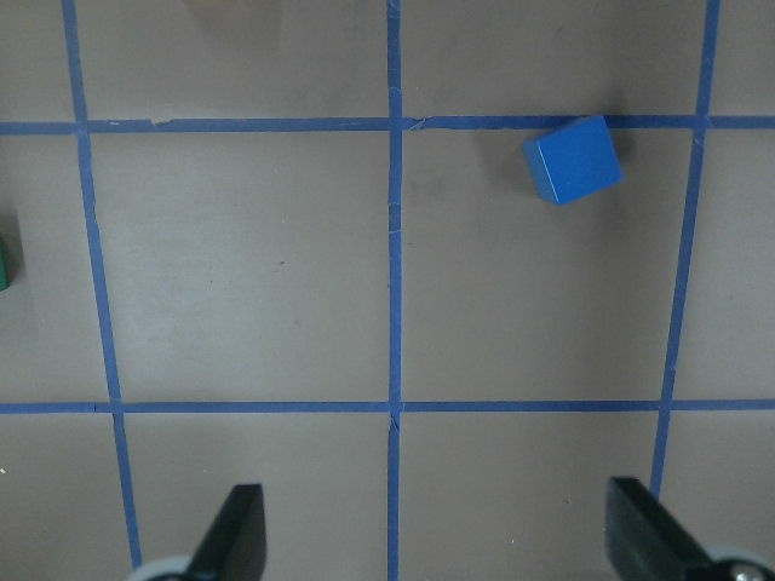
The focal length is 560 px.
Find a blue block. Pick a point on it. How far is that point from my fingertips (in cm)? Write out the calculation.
Where the fingertips would meet: pixel (431, 493), depth ≈ 16.0 cm
Blue block: pixel (572, 162), depth ≈ 39.4 cm
Ahead = object depth - fingertip depth = 39.4 - 16.0 = 23.4 cm
Right of the fingertips ≈ 11.6 cm
Down from the fingertips ≈ -14.7 cm
Total distance = √(ahead² + right² + down²) = √(23.4² + 11.6² + (-14.7)²) = 30.0 cm
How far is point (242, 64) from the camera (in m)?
0.430
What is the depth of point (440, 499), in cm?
52.1
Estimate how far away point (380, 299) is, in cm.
47.5
